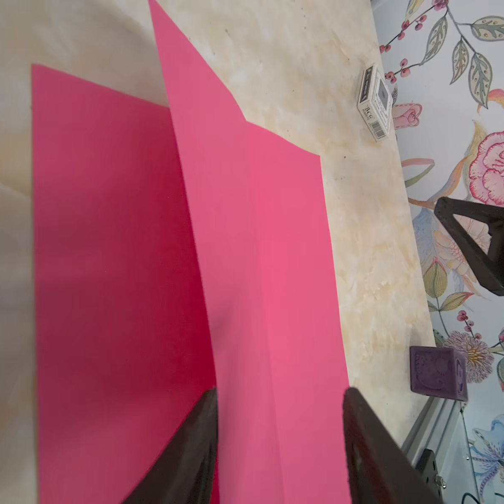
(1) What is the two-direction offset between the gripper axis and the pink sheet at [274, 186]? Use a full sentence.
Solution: The in-plane displacement between the gripper axis and the pink sheet at [274, 186] amounts to 0.7 centimeters left and 2.4 centimeters up.
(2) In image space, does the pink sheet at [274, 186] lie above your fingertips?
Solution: Yes.
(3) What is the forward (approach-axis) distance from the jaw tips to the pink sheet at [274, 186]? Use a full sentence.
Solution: Depth-wise, along the approach, the pink sheet at [274, 186] lies in front of the fingers by 16.5 centimeters.
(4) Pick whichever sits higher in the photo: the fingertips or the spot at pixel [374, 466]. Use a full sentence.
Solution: In the photo, the fingertips appear higher than the spot at pixel [374, 466].
